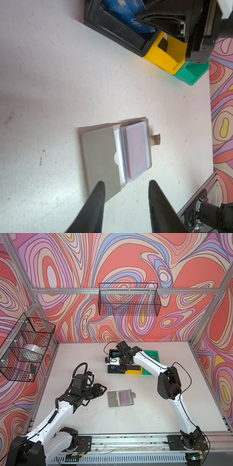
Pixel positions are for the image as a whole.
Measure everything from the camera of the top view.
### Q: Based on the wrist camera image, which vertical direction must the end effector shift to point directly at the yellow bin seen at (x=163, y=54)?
Move the hand up.

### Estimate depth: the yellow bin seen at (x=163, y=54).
Depth: 269 mm.

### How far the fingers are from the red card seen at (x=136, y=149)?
Estimated at 157 mm.

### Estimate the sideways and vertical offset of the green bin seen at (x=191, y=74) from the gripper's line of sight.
Shift 190 mm to the right and 17 mm up.

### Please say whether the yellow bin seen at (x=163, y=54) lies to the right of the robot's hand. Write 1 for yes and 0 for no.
1

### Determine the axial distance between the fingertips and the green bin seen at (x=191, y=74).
317 mm along the approach axis.

